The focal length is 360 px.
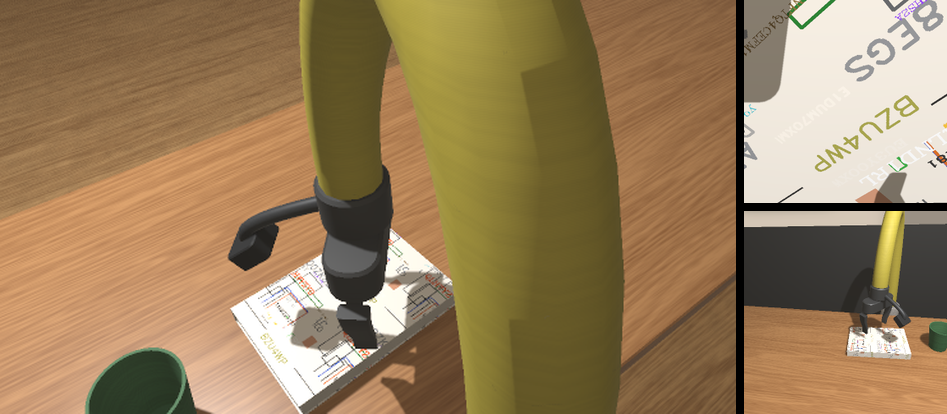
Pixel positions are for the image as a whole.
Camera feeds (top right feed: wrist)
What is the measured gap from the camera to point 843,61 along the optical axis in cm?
11.5

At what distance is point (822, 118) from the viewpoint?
0.127 meters

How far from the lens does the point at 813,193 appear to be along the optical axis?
0.487 ft

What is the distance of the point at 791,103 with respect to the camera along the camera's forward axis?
121mm

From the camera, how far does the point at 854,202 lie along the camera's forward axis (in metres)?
0.155

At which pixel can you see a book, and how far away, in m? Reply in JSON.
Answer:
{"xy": [801, 85], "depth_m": 0.117}

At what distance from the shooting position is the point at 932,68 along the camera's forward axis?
0.123m
